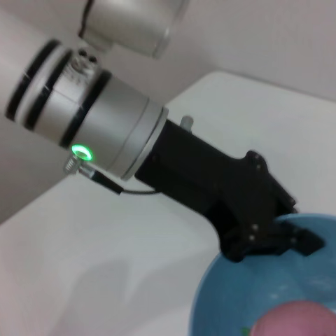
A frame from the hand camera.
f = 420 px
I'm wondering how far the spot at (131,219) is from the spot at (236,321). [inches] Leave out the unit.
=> 10.0
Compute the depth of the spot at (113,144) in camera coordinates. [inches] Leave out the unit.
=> 11.2
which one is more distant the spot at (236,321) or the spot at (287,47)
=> spot at (287,47)
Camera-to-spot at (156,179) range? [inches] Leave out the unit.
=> 11.9
